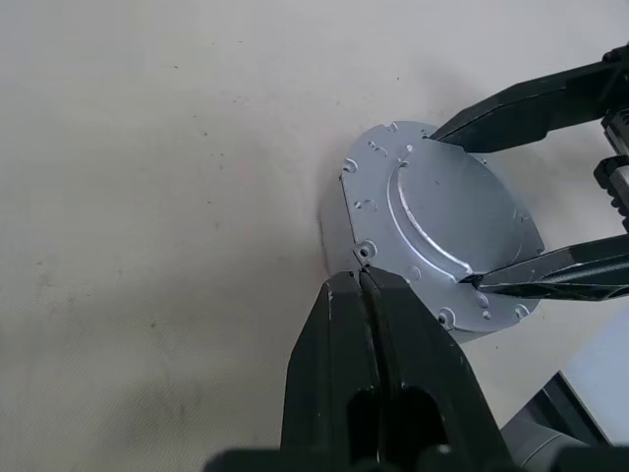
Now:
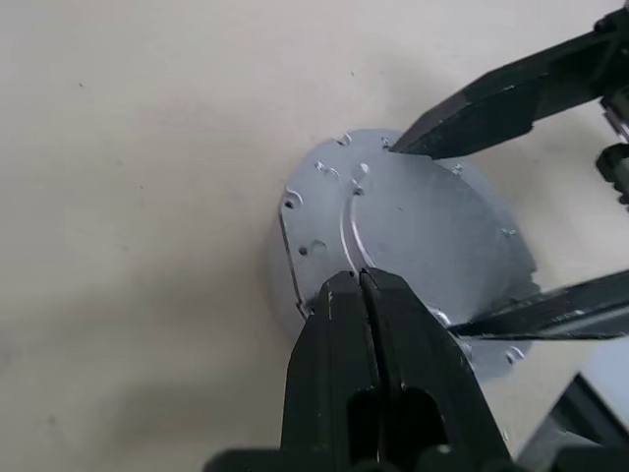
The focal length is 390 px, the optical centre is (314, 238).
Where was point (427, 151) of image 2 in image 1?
[460, 142]
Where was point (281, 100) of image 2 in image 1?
[340, 91]
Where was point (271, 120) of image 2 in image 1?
[331, 105]
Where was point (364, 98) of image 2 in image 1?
[406, 98]
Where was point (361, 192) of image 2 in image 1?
[406, 165]
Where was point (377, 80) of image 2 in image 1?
[418, 84]
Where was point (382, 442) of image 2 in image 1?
on the gripper
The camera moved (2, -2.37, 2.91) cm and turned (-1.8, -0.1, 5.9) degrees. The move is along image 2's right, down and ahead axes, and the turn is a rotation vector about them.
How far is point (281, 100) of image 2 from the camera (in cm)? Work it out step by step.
Same point in image 1: (340, 91)
Lens distortion: small
With the camera's turn undone = (340, 91) rotated by (1.8, 0.1, -5.9) degrees = (325, 75)
Disparity in x = 325 - 281 = 44 px
Pixels from centre = 325 - 314 = 11 px
Depth = (focal length * move right - pixels from centre * move ahead) / disparity = (390 * 2 - 11 * 2.91) / 44 = (780 - 32.01) / 44 = 747.99 / 44 = 17.0 cm
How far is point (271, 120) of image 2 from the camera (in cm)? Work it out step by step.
Same point in image 1: (331, 105)
Lens distortion: small
With the camera's turn undone = (331, 105) rotated by (1.8, 0.1, -5.9) degrees = (317, 90)
Disparity in x = 317 - 271 = 46 px
Pixels from centre = 317 - 314 = 3 px
Depth = (focal length * move right - pixels from centre * move ahead) / disparity = (390 * 2 - 3 * 2.91) / 46 = (780 - 8.73) / 46 = 771.27 / 46 = 16.8 cm
